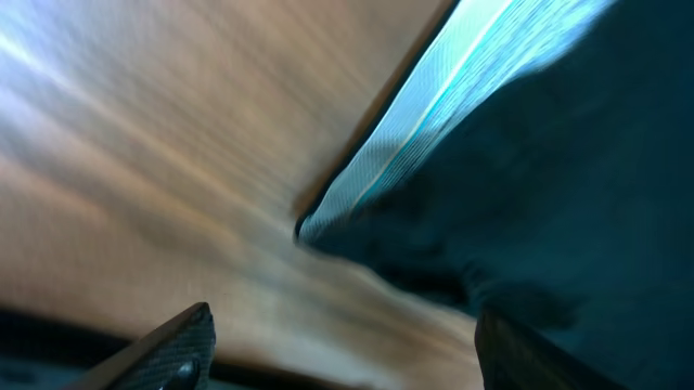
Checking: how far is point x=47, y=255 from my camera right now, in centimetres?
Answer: 17.4 centimetres
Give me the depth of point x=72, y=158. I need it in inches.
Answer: 5.8 inches
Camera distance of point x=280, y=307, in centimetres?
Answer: 23.7 centimetres
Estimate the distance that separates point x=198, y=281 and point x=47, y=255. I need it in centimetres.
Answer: 7.4 centimetres
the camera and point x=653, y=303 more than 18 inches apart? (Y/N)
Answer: N
